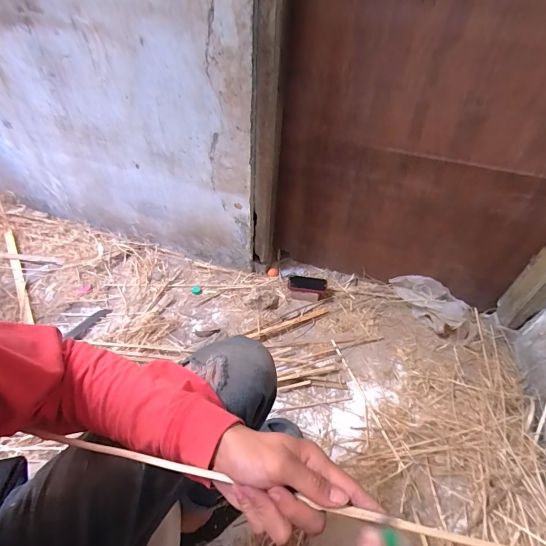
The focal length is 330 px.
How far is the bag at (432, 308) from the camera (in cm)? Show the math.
Edges: (393, 278), (472, 340)
Actual span ~ 33.3 cm
Span in the image = sqrt((472 - 393)**2 + (340 - 278)**2) = 100 px
Distance from the camera = focal length * actual span / span in the image = 330 * 33.3 / 100 = 109.9 cm
